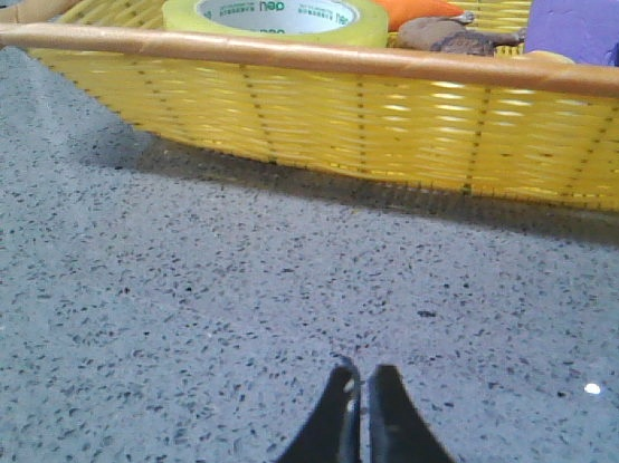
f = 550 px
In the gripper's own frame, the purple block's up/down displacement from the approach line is 3 in up.
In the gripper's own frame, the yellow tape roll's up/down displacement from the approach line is 3 in up.
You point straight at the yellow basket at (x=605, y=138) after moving 3 in right and 2 in up.
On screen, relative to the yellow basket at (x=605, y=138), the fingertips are lower.
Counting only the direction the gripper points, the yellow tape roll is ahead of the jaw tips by 10 in.
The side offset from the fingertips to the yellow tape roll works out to 1 in left.
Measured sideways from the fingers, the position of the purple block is 5 in right.
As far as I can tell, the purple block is 12 in from the camera.
